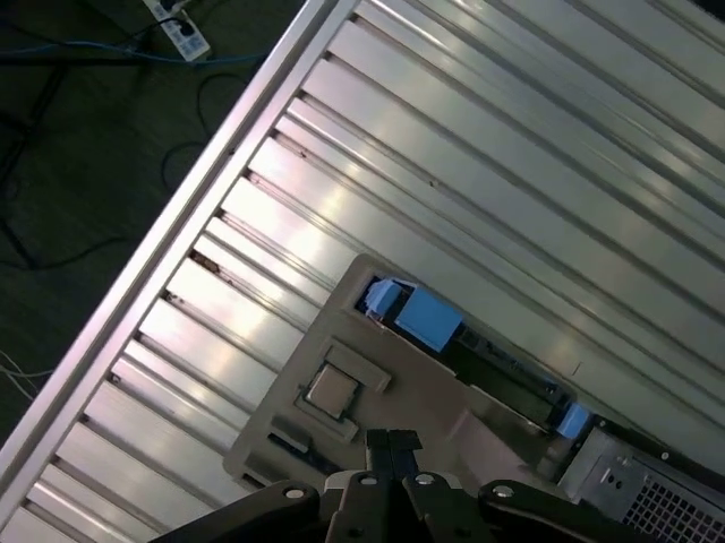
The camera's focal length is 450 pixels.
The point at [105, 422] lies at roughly 14 inches from the camera.
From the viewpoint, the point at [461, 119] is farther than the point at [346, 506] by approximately 11 inches.
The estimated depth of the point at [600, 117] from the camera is 15 inches.
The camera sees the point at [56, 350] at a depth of 47 inches.
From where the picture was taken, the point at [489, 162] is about 15 inches away.
